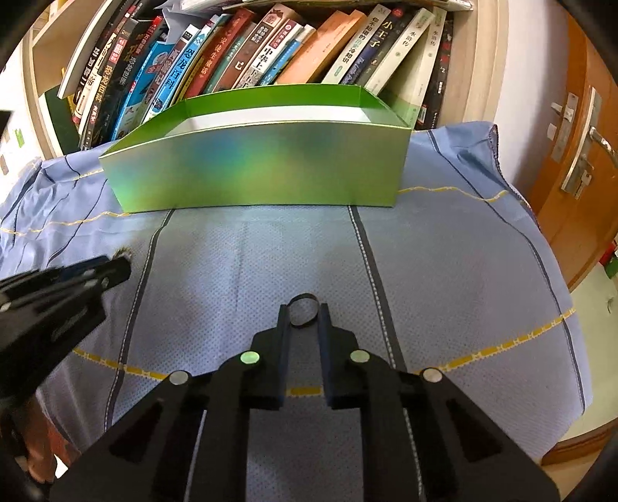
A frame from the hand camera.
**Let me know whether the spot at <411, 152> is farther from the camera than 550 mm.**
no

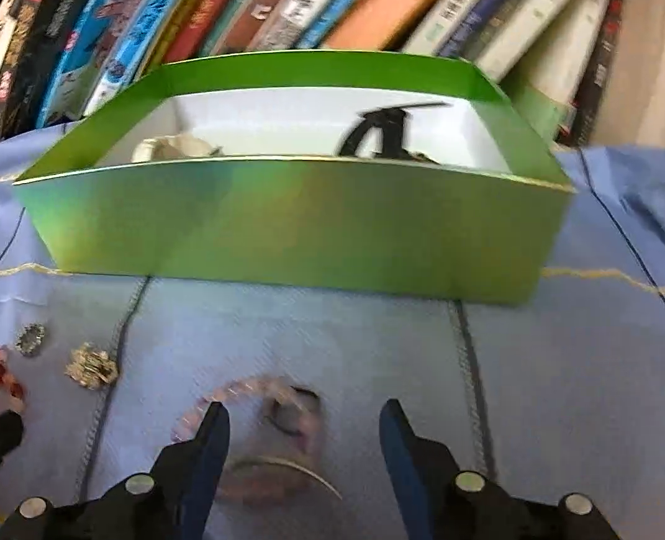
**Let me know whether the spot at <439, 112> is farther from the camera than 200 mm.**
yes

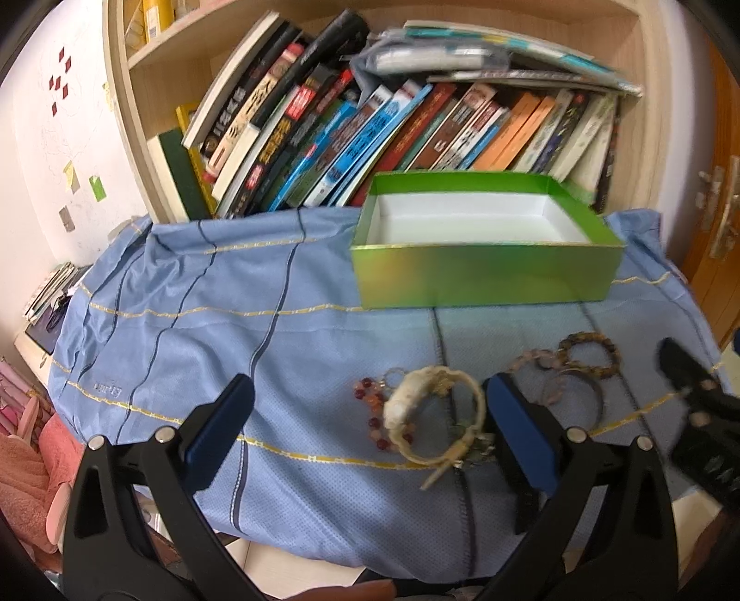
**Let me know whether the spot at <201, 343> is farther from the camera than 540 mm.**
no

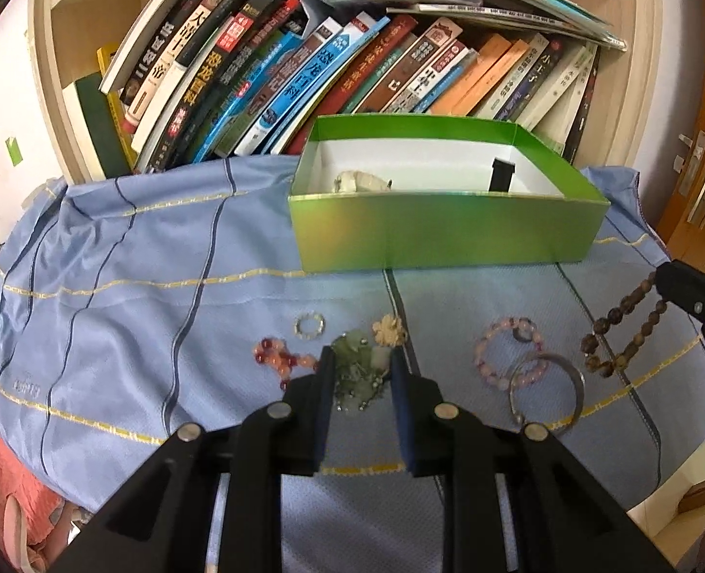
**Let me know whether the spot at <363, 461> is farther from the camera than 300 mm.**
no

